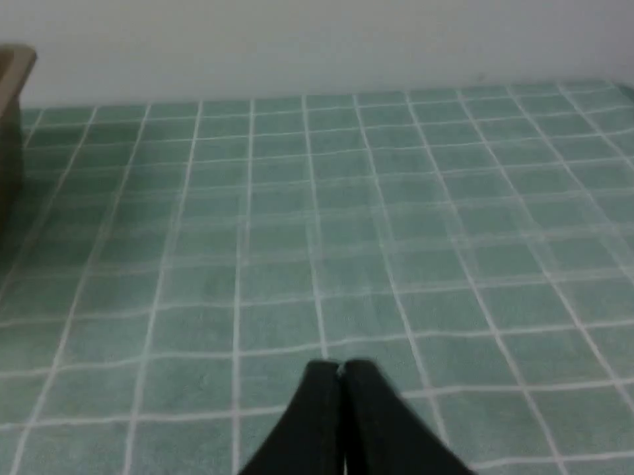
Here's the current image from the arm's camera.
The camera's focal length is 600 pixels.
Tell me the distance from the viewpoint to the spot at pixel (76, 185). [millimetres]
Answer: 474 millimetres
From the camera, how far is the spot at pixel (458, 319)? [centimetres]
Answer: 34.0 centimetres
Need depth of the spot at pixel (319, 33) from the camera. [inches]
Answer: 21.6 inches
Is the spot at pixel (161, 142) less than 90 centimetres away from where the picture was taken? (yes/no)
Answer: yes
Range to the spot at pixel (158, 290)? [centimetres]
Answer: 36.9 centimetres
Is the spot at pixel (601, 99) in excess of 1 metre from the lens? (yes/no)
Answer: no
